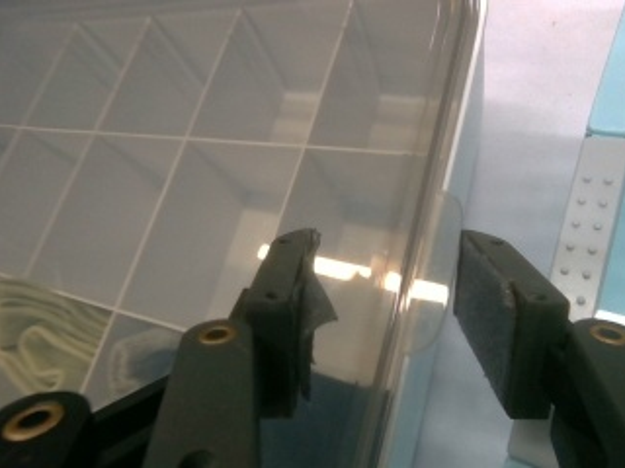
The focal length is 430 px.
Looking at this photo, what's the depth of pixel (125,297)?
(A) 91 mm
(B) 23 mm
(C) 180 mm
(D) 46 mm
(C) 180 mm
Report the depth value at pixel (518,180).
(A) 685 mm
(B) 184 mm
(C) 355 mm
(B) 184 mm
How far into the scene is pixel (327,155), counting from the camera?
(A) 50 mm
(B) 92 mm
(C) 303 mm
(D) 167 mm
(D) 167 mm
Does pixel (102,301) appear closer to the camera than pixel (288,371) in this picture?
(A) No
(B) Yes
(A) No
